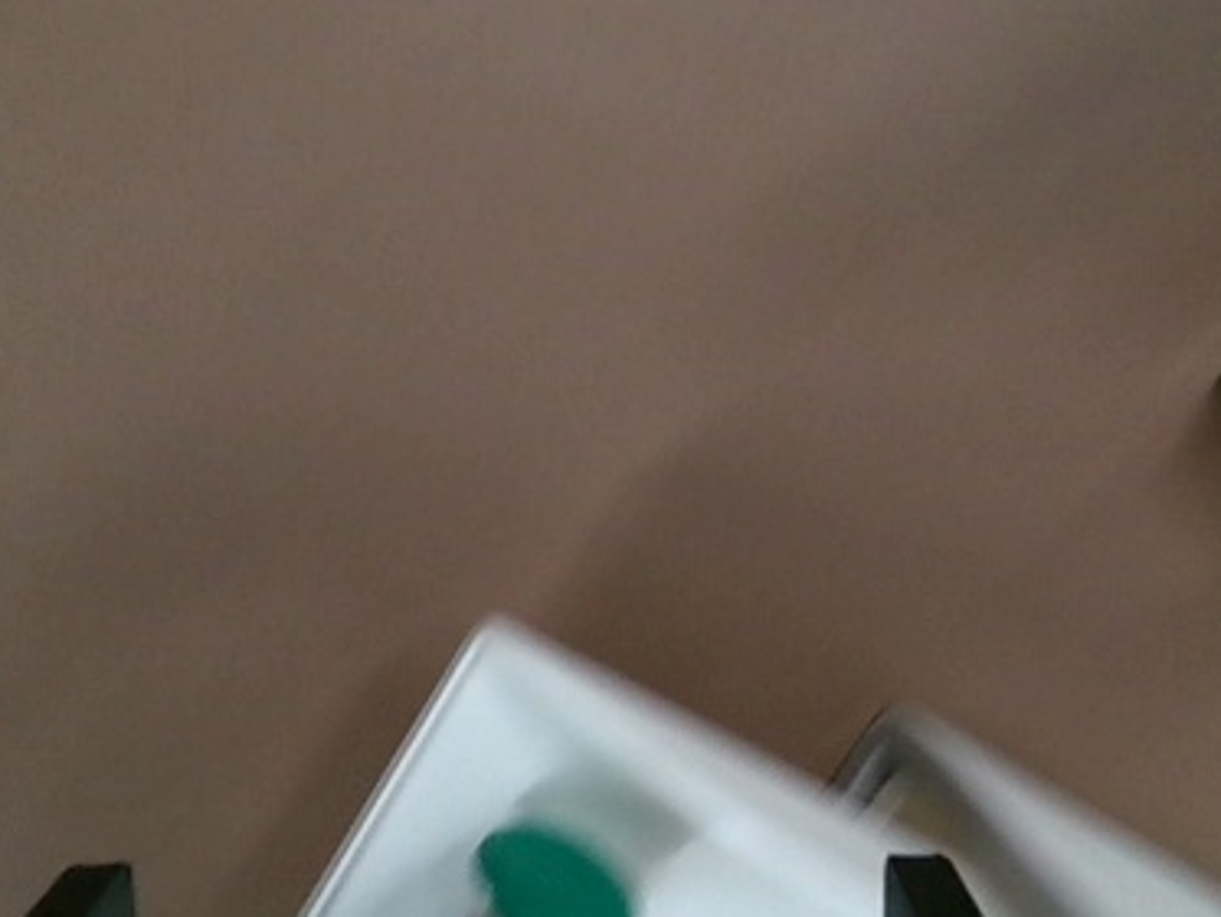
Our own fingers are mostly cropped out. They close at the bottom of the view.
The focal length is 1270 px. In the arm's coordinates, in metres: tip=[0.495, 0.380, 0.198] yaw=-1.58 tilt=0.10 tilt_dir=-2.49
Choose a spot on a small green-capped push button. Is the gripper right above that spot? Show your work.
Small green-capped push button: at (554, 889)
Spot straight below the gripper: (506, 495)
Offset right in the picture ≈ 0.009 m
Offset up in the picture ≈ -0.066 m
Picture right, in the arm's axes = (cos(yaw), sin(yaw)) = (cos(-1.58), sin(-1.58)) = (-0.009, -1.000)
Picture up, in the arm's axes = (-sin(yaw), cos(yaw)) = (1.000, -0.009)
Move = offset right × picture right + offset up × picture up = 0.009 × (-0.009, -1.000) + (-0.066) × (1.000, -0.009) = (-0.066, -0.008) m
Goal = tip + move = (0.495, 0.380) + (-0.066, -0.008) = (0.429, 0.372) m
Distance to move = √((-0.066)² + (-0.008)²) = 0.066 m
Lined up (within 0.02 m)? 0.066 ≥ 0.02, so no
